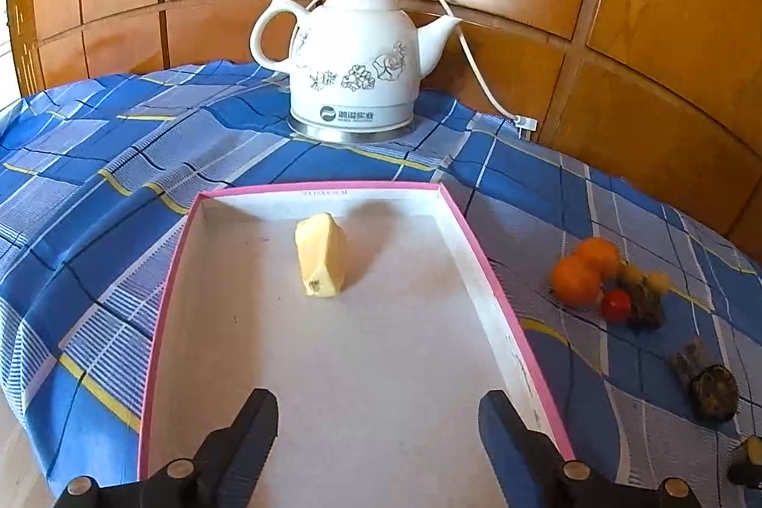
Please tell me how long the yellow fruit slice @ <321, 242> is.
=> Approximately 5.1 cm.
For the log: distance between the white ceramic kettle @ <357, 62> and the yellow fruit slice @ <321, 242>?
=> Approximately 22.5 cm.
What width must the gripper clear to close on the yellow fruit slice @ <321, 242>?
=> Approximately 2.8 cm.
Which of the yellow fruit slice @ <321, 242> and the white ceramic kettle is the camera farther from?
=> The white ceramic kettle.
